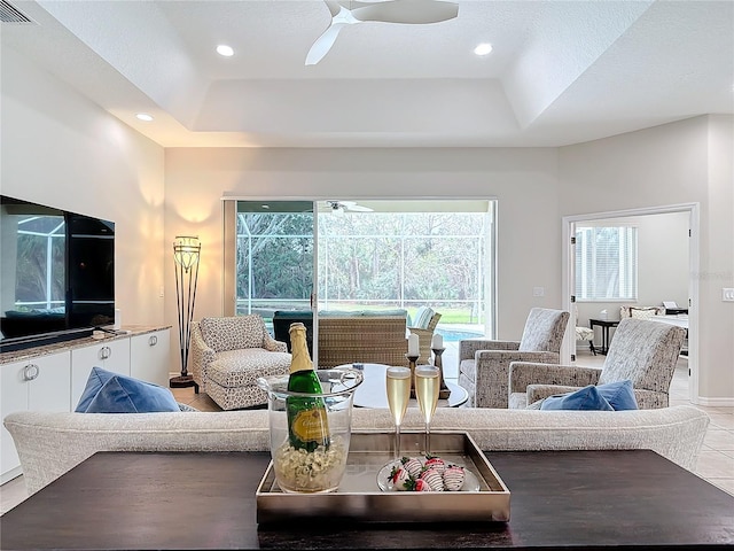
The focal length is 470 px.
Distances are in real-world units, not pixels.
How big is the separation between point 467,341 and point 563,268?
1780 mm

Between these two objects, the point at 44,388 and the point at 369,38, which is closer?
the point at 44,388

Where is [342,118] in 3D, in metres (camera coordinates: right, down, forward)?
(-0.25, -1.57, 4.68)

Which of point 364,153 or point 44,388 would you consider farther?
point 364,153

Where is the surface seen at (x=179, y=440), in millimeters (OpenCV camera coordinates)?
(-481, 422, 1195)

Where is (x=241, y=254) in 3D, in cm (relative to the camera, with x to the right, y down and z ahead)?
(-146, -25, 542)

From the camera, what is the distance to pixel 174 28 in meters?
3.62

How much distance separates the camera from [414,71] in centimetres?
441

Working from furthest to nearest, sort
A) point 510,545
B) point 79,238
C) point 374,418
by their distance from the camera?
point 79,238, point 374,418, point 510,545

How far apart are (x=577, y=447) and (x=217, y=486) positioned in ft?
2.93

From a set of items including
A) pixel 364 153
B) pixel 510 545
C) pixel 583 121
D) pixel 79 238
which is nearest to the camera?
pixel 510 545

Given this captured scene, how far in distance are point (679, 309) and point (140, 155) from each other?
7962 millimetres

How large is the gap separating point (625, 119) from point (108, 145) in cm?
481

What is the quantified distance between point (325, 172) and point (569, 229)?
2.86m

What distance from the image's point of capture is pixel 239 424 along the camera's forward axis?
123 centimetres

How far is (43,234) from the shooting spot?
3031 millimetres

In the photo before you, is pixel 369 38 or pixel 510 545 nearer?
pixel 510 545

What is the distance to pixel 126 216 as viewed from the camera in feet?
15.1

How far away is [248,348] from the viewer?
4719 millimetres

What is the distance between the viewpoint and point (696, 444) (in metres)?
1.28

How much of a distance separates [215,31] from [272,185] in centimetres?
192

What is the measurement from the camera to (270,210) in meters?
5.39

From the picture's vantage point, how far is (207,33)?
12.2 ft
